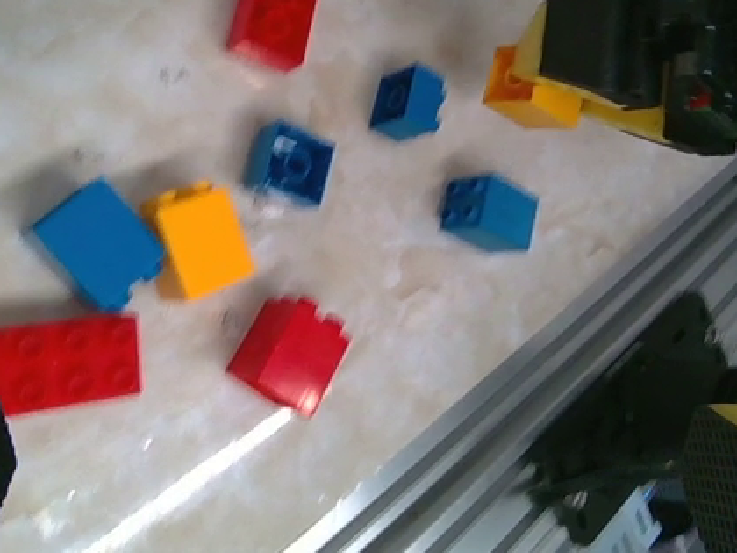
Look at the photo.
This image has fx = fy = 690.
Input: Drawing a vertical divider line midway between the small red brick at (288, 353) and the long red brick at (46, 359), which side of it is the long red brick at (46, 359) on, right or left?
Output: left
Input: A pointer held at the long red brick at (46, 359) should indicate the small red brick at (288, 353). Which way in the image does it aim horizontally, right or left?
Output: right
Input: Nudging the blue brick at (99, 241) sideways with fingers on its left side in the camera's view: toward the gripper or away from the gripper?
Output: toward the gripper
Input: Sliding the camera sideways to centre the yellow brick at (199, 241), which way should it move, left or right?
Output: left
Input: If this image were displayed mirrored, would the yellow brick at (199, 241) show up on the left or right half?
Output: right
